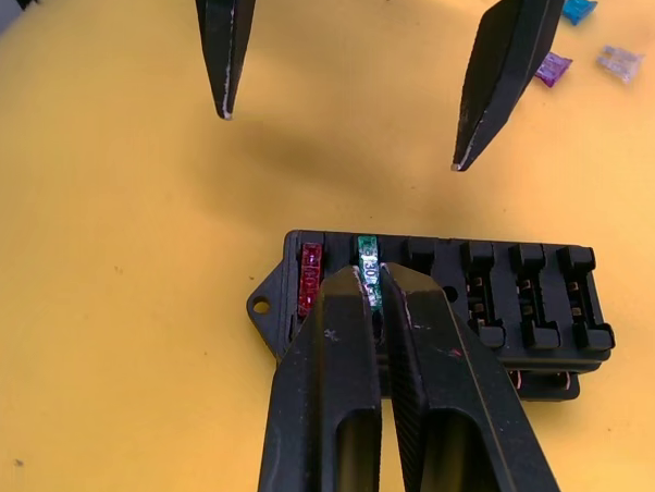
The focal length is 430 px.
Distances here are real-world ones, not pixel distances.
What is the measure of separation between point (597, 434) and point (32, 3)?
0.874ft

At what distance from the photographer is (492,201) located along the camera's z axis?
0.531ft

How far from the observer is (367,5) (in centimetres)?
19.8

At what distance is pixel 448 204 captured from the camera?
0.523ft

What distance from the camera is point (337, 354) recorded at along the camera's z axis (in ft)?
0.209

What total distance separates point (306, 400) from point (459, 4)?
216 mm

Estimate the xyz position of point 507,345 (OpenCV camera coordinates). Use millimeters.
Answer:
(51, 28, 118)

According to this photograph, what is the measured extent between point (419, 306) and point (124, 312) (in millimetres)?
96

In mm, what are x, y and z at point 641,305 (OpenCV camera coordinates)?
(114, 21, 150)

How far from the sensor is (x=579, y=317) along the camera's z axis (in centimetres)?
12.5

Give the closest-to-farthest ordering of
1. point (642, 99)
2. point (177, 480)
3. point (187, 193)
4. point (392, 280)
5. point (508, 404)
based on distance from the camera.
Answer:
point (508, 404) < point (392, 280) < point (177, 480) < point (187, 193) < point (642, 99)

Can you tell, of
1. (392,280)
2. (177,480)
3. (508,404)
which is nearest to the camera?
(508,404)

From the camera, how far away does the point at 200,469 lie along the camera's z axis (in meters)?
0.116

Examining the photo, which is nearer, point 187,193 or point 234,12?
point 234,12

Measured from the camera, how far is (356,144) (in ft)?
0.543

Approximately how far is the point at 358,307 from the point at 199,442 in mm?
76

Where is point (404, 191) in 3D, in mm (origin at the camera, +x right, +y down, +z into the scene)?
(29, -21, 160)

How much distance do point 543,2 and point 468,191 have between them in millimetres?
70

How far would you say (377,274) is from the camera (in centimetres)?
11.8

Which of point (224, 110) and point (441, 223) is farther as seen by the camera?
point (441, 223)

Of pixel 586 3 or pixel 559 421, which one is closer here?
pixel 559 421

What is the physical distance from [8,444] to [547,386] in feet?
0.494

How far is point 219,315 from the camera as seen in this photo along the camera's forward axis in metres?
0.133
